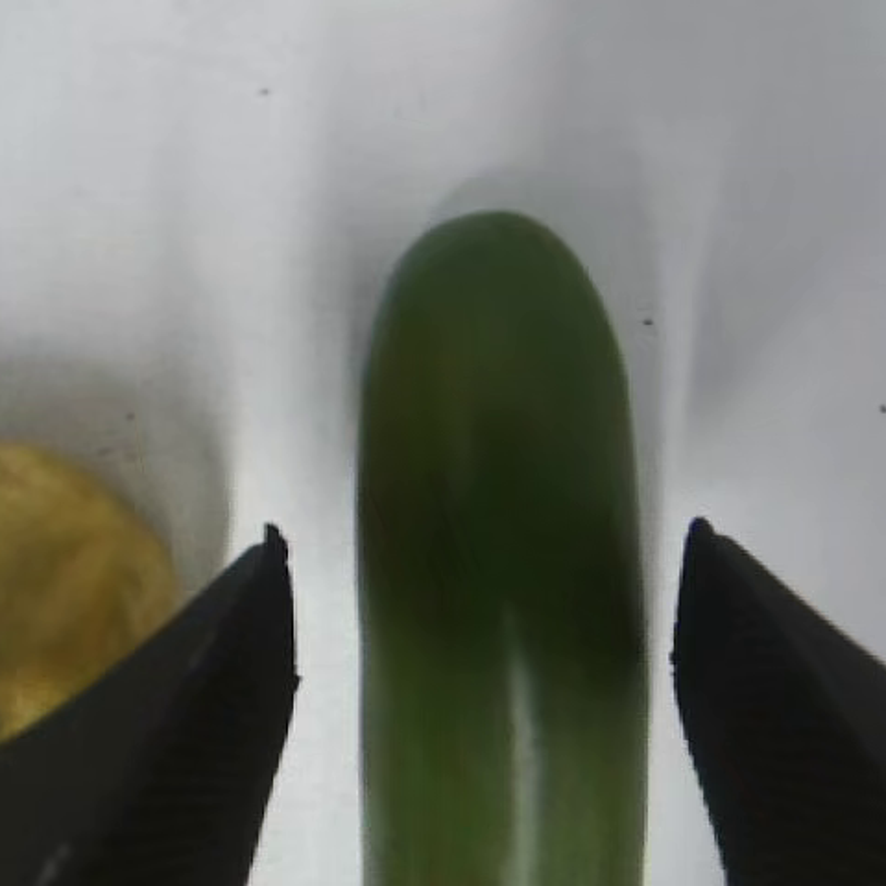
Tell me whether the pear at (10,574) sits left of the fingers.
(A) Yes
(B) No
A
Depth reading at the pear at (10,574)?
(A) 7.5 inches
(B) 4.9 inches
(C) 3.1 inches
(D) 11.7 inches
B
